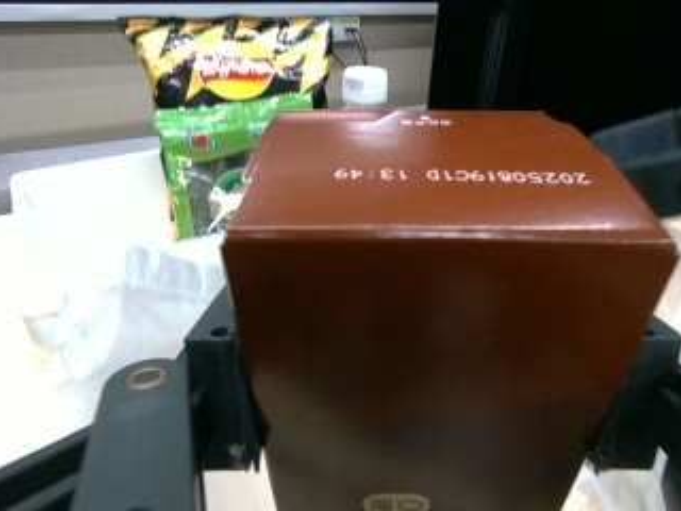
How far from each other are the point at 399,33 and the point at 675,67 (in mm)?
990

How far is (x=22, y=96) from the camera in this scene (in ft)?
4.373

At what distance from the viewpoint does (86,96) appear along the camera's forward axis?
1398 millimetres

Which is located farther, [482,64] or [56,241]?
[482,64]

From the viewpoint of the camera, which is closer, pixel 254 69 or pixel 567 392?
pixel 567 392

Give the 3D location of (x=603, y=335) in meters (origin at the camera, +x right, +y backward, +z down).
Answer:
(0.034, -0.057, 0.010)

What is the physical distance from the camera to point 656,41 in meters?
1.013

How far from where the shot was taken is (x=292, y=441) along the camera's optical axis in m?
0.077

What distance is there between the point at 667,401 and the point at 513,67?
1.494 metres

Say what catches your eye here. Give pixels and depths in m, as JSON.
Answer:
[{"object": "brown box", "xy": [443, 309], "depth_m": 0.056}]

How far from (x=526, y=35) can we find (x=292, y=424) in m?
1.505

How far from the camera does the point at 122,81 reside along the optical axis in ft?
4.651

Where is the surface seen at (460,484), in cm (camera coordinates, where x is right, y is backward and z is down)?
(2.2, -8.4, 4.2)

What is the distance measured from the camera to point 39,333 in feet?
0.817

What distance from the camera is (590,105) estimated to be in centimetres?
120.8

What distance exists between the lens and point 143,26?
0.387 metres

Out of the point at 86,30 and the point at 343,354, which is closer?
the point at 343,354

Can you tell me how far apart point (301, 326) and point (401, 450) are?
0.033m
